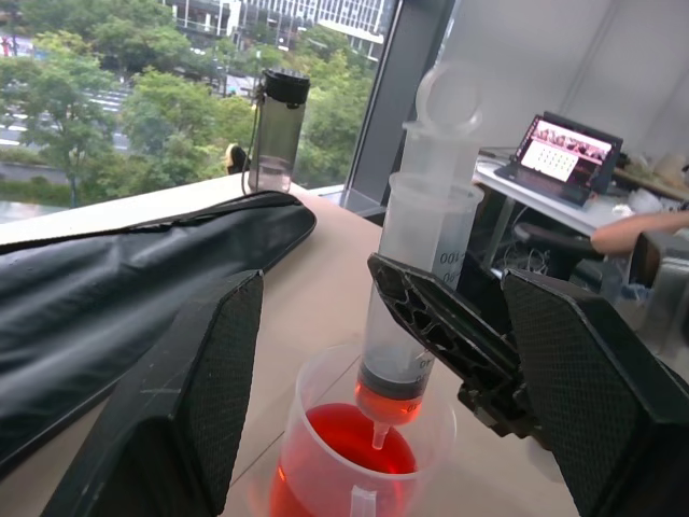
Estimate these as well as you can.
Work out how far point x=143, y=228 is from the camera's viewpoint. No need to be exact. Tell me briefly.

Depth: 42 cm.

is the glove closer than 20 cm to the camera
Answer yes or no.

I can't see the glove here.

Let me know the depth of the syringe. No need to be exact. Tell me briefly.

About 17 cm.

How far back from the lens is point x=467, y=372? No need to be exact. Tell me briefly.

Looks like 15 cm.

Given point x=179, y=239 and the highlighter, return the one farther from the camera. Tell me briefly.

No highlighter in view, so I can't say.

